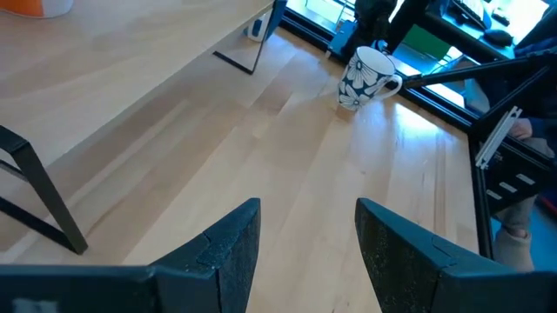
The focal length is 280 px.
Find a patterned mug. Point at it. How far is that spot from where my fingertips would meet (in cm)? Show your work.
Where the fingertips would meet: at (307, 208), depth ≈ 11.0 cm
Patterned mug: at (370, 70), depth ≈ 52.4 cm
Ahead = object depth - fingertip depth = 52.4 - 11.0 = 41.4 cm
Right of the fingertips ≈ 15.7 cm
Down from the fingertips ≈ -18.5 cm
Distance = √(ahead² + right² + down²) = √(41.4² + 15.7² + (-18.5)²) = 48.0 cm
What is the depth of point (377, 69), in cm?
52.5
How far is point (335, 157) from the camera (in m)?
0.50
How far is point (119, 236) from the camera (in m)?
0.31
